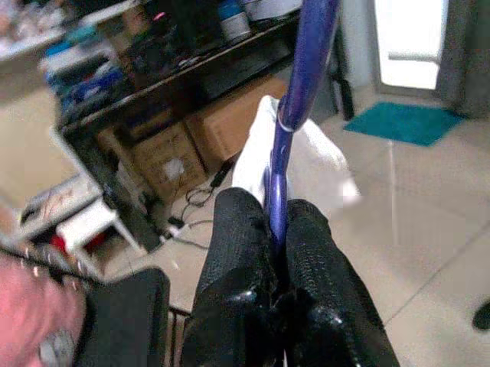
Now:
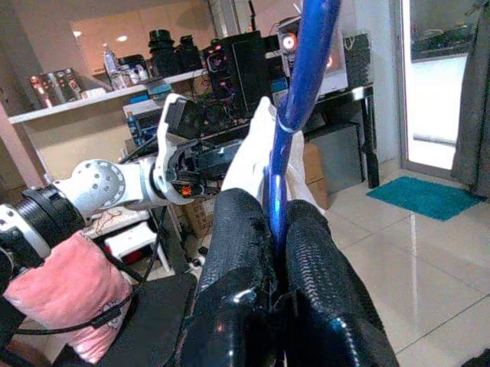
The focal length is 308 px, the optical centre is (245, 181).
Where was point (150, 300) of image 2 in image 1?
[117, 301]
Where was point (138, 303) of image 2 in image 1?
[102, 308]
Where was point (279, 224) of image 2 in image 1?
on the gripper
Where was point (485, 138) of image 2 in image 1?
[473, 46]
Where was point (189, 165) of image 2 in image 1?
moved
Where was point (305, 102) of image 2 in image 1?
on the gripper
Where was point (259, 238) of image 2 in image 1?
on the gripper
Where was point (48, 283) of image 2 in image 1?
out of view
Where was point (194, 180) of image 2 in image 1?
moved
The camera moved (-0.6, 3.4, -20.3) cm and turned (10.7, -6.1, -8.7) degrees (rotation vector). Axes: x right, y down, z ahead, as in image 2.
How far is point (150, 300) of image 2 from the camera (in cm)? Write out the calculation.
In image 1: (117, 301)
Lens distortion: small
Without the rotation = (117, 301) rotated by (-10.7, 6.1, 8.7) degrees = (123, 346)
Disparity in y = 346 − 300 = 46 px
Pixels from centre = 346 − 181 = 165 px
Depth = (focal length × move down − pixels from centre × move ahead) / disparity = (308 × 3.4 − 165 × (-20.3)) / 46 = (1047.2 − (-3349.5)) / 46 = 4396.7 / 46 = 95.6 cm
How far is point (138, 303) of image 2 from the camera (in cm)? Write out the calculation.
In image 1: (102, 308)
Lens distortion: small
Without the rotation = (102, 308) rotated by (-10.7, 6.1, 8.7) degrees = (107, 350)
Disparity in y = 350 − 303 = 47 px
Pixels from centre = 350 − 181 = 169 px
Depth = (focal length × move down − pixels from centre × move ahead) / disparity = (308 × 3.4 − 169 × (-20.3)) / 47 = (1047.2 − (-3430.7)) / 47 = 4477.9 / 47 = 95.3 cm
